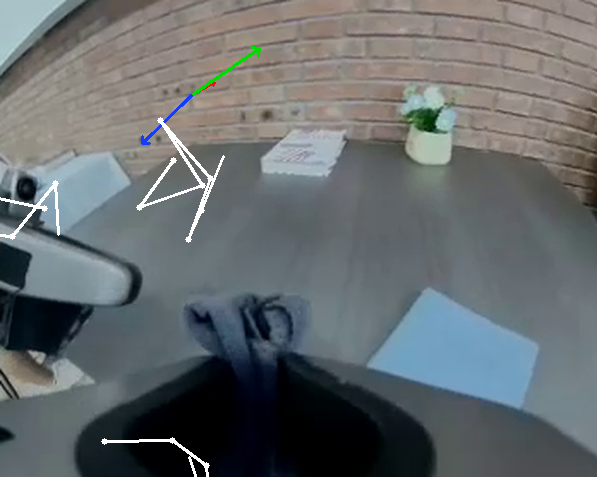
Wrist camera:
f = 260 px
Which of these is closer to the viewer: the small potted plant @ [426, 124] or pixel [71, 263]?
pixel [71, 263]
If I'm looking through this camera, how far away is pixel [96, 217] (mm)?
531
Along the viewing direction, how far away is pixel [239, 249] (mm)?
412
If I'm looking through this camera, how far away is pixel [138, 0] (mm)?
594
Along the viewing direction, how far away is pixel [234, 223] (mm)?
471
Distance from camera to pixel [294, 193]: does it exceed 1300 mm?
no
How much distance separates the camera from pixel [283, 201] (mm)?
520
